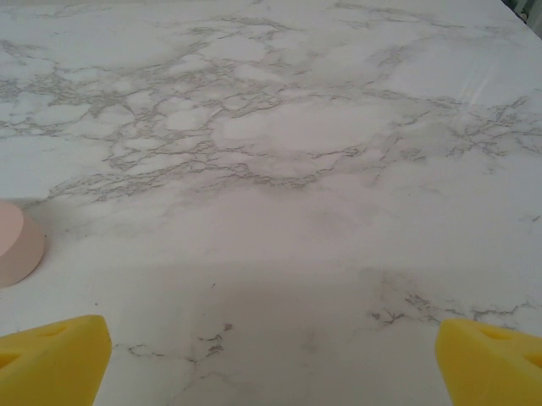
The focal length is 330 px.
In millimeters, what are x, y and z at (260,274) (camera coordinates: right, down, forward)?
(-6, 35, 164)

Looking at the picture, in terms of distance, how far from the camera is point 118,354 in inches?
5.58

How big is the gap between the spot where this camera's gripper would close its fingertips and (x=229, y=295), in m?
0.068

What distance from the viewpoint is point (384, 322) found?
14.9cm

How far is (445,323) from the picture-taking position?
0.294ft

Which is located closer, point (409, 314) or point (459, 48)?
point (409, 314)

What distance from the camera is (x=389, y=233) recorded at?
177 millimetres

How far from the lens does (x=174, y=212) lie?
18.7 centimetres

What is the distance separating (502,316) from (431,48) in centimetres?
23.9

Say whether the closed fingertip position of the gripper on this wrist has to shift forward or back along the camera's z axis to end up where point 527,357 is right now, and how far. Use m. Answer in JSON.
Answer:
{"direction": "back", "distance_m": 0.025}

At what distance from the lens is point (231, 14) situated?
1.095 feet

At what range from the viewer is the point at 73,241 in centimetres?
17.6

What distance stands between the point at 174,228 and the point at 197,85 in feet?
0.441

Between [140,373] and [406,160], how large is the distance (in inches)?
7.32

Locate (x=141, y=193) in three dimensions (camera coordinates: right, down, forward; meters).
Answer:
(-0.077, -0.006, 0.195)

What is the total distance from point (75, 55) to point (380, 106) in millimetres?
265

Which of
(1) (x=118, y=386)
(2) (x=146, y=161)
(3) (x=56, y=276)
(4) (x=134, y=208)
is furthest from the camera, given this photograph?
(2) (x=146, y=161)

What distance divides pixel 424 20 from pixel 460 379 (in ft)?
1.132

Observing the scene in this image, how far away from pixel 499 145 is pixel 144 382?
0.806 feet

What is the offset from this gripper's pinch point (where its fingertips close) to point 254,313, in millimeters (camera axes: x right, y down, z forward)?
(-9, 15, 58)

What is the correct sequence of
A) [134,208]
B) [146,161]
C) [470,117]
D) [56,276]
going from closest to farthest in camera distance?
[56,276]
[134,208]
[146,161]
[470,117]

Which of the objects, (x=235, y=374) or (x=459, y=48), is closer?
(x=235, y=374)

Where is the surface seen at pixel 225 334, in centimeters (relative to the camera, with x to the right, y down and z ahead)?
(-2.1, 5.8, 14.6)

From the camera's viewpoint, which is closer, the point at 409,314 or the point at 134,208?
the point at 409,314

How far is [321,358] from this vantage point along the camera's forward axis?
140mm

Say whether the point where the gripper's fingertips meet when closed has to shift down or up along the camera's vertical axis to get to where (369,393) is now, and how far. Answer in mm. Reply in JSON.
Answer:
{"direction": "down", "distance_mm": 41}

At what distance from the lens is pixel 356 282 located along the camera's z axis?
161 millimetres
